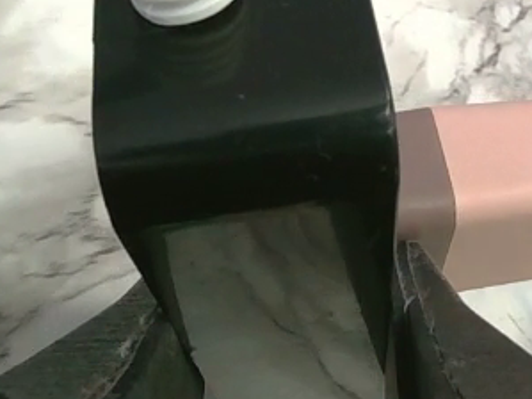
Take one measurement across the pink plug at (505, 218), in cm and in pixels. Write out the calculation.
Real size ≈ 3.8 cm
Endpoints: (499, 104), (509, 282)
Apparent size = sqrt((509 - 499)^2 + (282 - 104)^2) = 178 px
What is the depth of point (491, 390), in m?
0.078
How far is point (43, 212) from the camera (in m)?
0.203
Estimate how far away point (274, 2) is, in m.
0.085
